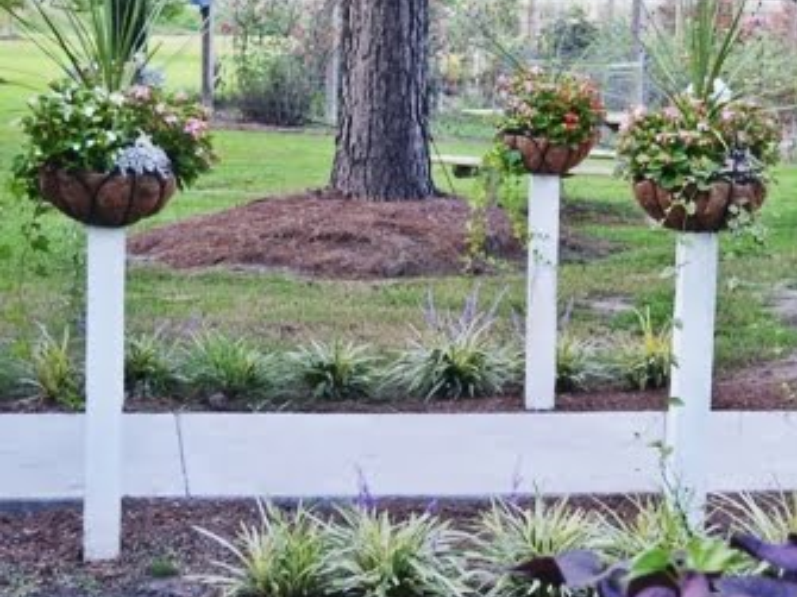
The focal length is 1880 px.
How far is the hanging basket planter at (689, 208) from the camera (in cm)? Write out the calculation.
Edges: (633, 194), (733, 195)
Real size ~ 27.6 cm
Size in pixels = sqrt((733 - 633)**2 + (195 - 194)**2) = 100 px
Depth = focal length * real size / size in pixels = 1880 * 27.6 / 100 = 518.9 cm
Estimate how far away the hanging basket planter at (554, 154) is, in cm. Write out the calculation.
Edges: (502, 143), (592, 148)
Real size ~ 31.7 cm
Size in pixels = sqrt((592 - 502)**2 + (148 - 143)**2) = 90 px
Depth = focal length * real size / size in pixels = 1880 * 31.7 / 90 = 662.2 cm
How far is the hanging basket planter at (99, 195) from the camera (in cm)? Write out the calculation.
Edges: (38, 185), (175, 191)
Real size ~ 35.6 cm
Size in pixels = sqrt((175 - 38)**2 + (191 - 185)**2) = 137 px
Depth = focal length * real size / size in pixels = 1880 * 35.6 / 137 = 488.5 cm
